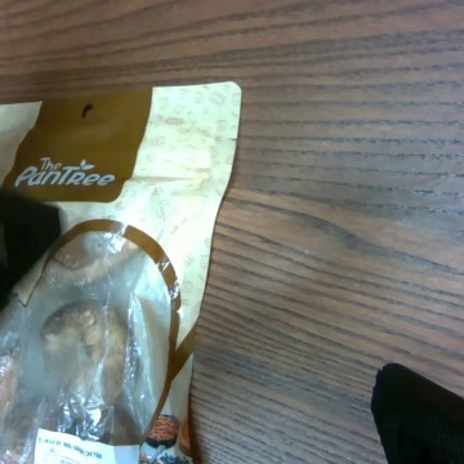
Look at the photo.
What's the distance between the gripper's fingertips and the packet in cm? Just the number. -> 12.5
